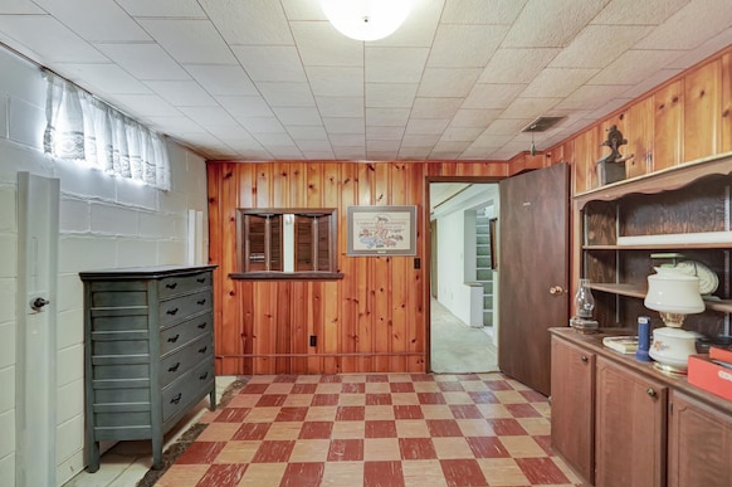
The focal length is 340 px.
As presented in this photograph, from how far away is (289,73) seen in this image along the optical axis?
73.3 inches

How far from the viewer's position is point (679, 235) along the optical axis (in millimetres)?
1615

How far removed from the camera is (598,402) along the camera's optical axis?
1.74m

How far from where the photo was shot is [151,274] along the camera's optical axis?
2049 millimetres

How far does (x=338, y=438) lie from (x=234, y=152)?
9.03ft

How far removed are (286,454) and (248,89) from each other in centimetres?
233

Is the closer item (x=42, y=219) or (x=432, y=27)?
(x=432, y=27)

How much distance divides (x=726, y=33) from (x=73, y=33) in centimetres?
290

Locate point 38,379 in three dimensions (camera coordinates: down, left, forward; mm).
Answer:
(704, 1694, 1776)

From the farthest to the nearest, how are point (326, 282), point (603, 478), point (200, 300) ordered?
point (326, 282), point (200, 300), point (603, 478)

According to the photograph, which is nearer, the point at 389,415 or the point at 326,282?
the point at 389,415

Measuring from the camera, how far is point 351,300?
12.1 feet

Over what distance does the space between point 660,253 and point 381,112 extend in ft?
6.27

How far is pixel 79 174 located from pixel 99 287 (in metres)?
0.70

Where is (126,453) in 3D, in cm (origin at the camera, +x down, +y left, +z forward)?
(139, 158, 224)

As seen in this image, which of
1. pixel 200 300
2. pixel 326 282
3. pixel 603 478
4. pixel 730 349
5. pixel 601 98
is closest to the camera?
pixel 730 349

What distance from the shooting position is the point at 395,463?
81.9 inches

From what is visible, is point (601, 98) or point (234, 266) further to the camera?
point (234, 266)

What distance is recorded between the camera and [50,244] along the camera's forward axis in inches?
73.0

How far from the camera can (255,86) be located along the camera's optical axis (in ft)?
6.59

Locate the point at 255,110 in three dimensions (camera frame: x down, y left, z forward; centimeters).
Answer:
(-92, 76, 236)

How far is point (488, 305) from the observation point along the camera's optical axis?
6065 millimetres

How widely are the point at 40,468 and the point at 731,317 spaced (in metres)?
3.56
